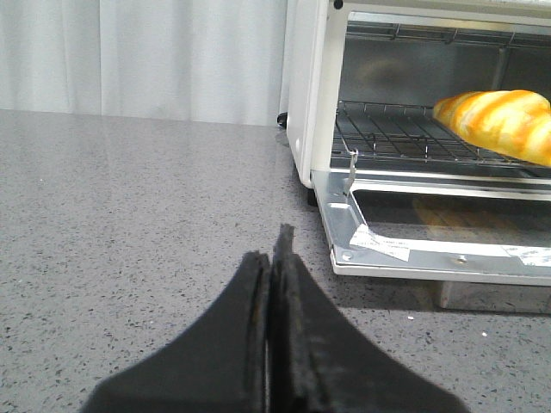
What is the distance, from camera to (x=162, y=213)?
0.391 m

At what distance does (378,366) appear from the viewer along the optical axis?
6.6 cm

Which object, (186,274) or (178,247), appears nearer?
(186,274)

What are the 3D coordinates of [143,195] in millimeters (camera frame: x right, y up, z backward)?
(-135, -9, -430)

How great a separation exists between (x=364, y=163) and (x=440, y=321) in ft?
0.652

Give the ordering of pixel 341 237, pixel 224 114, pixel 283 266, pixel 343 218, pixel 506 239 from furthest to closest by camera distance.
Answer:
pixel 224 114 → pixel 506 239 → pixel 343 218 → pixel 341 237 → pixel 283 266

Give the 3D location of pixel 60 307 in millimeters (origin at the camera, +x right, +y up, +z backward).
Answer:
(-130, -73, -257)

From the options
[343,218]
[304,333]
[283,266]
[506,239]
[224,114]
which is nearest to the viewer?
[304,333]

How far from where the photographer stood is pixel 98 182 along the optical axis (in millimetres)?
455

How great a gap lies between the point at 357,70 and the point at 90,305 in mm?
464

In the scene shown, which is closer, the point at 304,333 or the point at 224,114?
the point at 304,333

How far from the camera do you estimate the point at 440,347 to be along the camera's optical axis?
247 mm

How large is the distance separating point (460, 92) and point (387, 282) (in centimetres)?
40.4

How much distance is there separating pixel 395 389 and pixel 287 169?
490 mm

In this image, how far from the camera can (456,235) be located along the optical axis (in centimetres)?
38.9

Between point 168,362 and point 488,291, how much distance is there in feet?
0.861

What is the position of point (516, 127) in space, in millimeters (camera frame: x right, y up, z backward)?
(200, 49, -353)

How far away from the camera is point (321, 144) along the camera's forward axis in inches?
15.56

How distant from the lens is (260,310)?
0.094m

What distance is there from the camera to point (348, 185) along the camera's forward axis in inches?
14.67

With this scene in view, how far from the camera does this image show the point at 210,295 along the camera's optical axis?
27.8 cm

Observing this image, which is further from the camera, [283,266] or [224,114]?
[224,114]

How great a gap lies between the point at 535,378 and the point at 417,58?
18.08 inches
